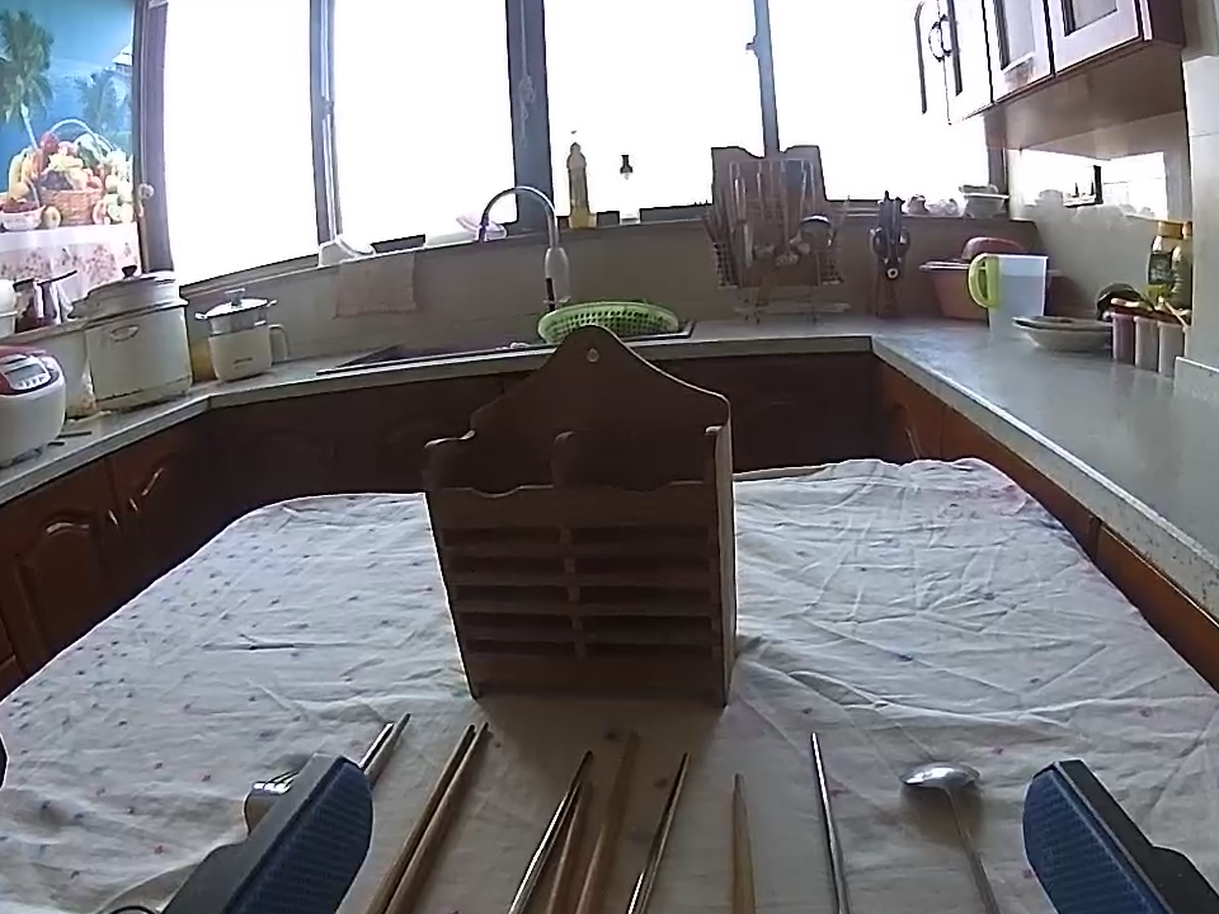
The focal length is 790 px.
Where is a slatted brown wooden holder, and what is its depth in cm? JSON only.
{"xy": [587, 542], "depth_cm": 37.4}
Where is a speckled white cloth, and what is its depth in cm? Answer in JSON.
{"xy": [930, 579], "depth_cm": 51.5}
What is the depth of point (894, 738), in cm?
35.4
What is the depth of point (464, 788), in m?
0.336
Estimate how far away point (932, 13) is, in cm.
153.3
